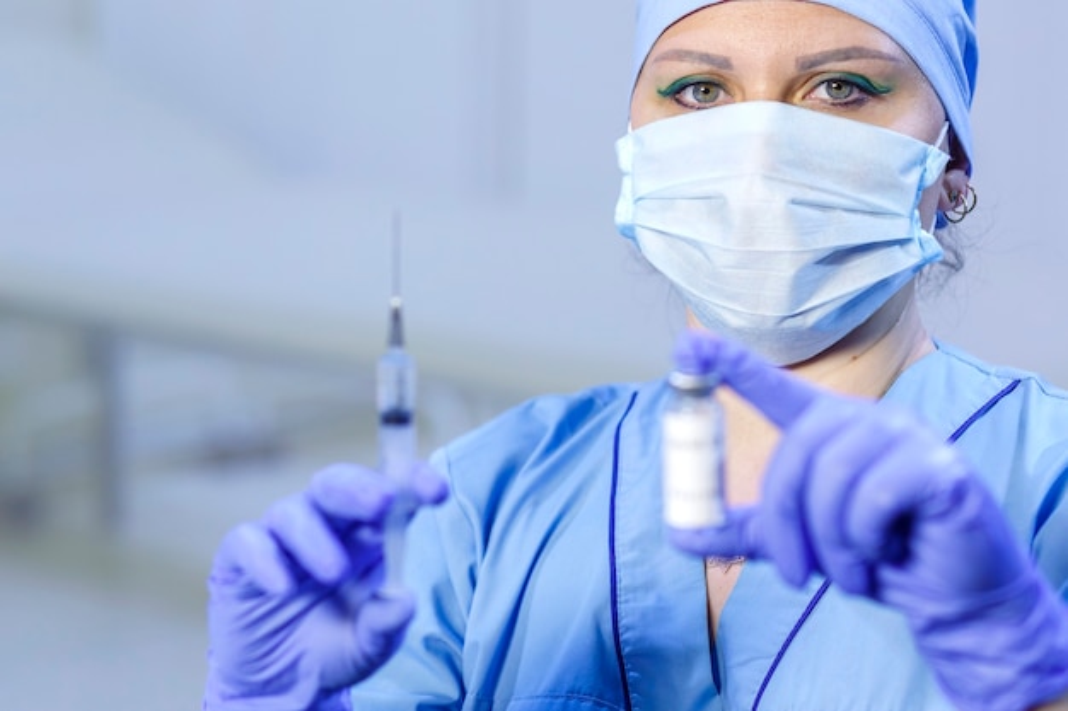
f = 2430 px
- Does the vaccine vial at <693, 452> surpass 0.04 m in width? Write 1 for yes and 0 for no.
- 0
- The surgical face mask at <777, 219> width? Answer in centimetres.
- 14.0 cm
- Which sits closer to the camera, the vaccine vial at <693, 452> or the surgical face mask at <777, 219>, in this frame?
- The vaccine vial
